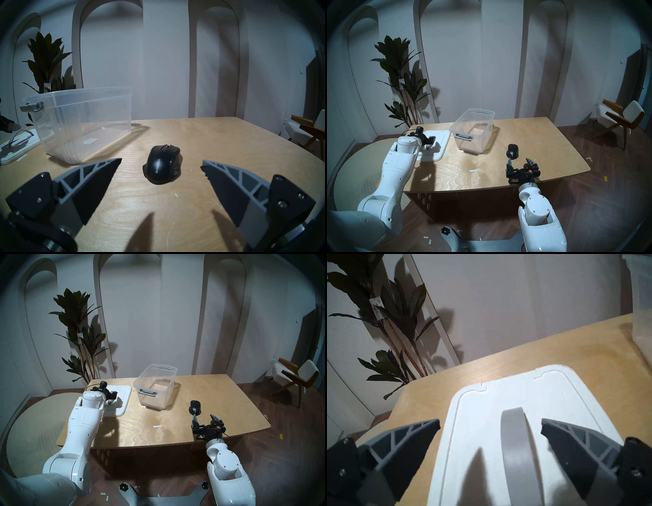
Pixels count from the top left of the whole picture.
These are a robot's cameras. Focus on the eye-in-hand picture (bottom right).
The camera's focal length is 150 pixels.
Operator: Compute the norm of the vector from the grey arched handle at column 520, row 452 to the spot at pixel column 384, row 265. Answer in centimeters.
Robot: Approximately 126.7 centimetres
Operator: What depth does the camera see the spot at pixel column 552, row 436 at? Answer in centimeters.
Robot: Approximately 9.6 centimetres
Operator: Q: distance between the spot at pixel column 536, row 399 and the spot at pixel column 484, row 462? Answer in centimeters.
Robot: Approximately 10.6 centimetres
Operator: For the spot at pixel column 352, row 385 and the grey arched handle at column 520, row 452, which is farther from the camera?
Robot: The spot at pixel column 352, row 385
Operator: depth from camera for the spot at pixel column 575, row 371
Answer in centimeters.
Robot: Approximately 23.3 centimetres
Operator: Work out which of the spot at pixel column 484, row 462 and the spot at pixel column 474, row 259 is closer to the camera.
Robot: The spot at pixel column 484, row 462
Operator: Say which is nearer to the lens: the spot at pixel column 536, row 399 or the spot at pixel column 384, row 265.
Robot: The spot at pixel column 536, row 399
